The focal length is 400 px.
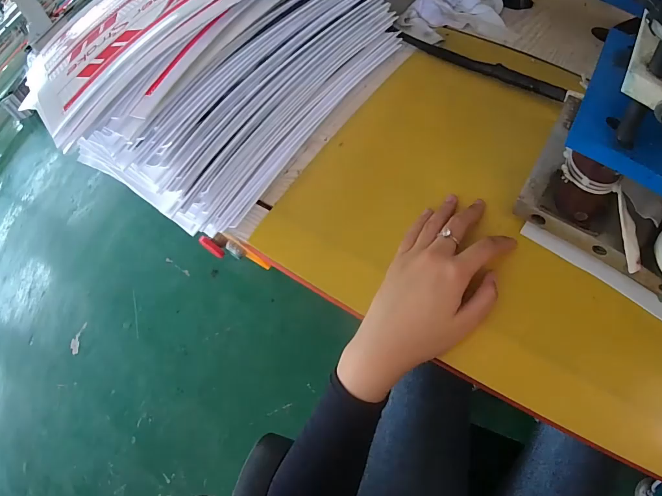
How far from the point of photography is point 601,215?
0.263m

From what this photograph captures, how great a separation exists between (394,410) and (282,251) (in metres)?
0.273

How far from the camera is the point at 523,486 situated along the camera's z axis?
0.405 m

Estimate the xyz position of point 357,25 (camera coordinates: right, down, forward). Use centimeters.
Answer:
(2.0, -23.7, 37.5)

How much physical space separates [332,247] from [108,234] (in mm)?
1583

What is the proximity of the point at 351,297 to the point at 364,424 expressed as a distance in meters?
0.113

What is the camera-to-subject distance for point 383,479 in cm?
44.4

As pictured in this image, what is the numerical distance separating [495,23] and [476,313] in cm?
43.1

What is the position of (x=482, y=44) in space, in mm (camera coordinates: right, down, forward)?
(186, -269, 441)

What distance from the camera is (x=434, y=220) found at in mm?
331

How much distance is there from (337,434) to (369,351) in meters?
0.097

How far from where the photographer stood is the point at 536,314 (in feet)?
0.954

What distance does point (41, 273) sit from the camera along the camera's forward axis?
160.9 cm

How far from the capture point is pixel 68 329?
55.40 inches

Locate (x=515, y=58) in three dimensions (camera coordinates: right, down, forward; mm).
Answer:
(216, -240, 412)

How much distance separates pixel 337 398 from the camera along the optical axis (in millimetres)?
319

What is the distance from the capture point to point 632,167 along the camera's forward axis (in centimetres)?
18.6
